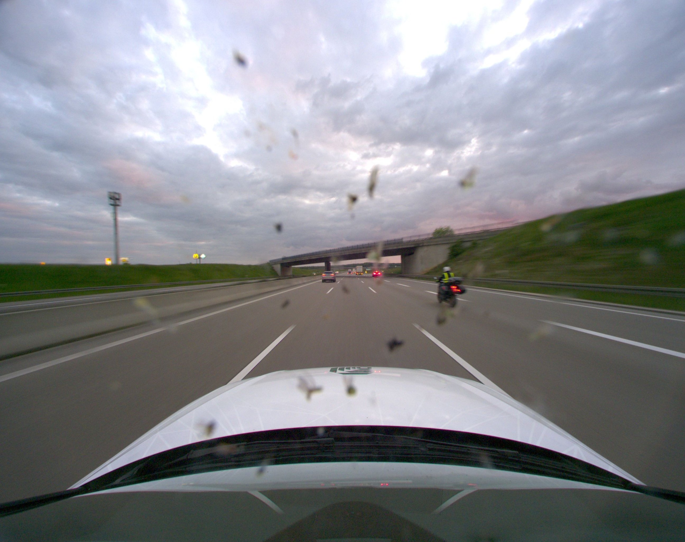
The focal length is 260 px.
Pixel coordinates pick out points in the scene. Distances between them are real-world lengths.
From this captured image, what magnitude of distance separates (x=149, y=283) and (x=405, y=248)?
47659mm

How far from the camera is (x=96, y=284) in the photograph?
30.7 metres

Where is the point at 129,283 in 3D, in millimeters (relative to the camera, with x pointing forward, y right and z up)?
(34961, -29772, -1906)

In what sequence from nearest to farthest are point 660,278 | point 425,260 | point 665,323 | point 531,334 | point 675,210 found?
point 531,334
point 665,323
point 660,278
point 675,210
point 425,260

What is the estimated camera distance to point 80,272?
30709mm

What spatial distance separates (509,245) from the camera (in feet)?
97.7

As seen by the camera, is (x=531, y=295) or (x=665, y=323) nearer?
(x=665, y=323)

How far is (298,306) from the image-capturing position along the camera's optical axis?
1128 centimetres

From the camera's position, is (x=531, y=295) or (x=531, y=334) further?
(x=531, y=295)

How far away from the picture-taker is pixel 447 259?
1784 inches

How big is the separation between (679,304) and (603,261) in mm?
7561

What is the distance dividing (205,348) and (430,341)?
4556 mm

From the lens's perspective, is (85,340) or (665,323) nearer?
(85,340)

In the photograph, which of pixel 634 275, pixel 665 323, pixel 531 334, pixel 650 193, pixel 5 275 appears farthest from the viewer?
pixel 5 275

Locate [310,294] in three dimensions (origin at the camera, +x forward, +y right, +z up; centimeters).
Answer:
(1677, -241, -164)

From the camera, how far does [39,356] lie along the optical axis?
15.7ft

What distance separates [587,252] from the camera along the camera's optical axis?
58.9 ft

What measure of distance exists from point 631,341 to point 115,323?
40.3 feet

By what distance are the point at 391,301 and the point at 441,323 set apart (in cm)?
521

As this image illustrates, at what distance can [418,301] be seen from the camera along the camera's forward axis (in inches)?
482

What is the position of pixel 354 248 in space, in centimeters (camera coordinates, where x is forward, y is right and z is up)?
(6793, 192, 561)

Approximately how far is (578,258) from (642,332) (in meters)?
15.8

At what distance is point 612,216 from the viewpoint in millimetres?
20237
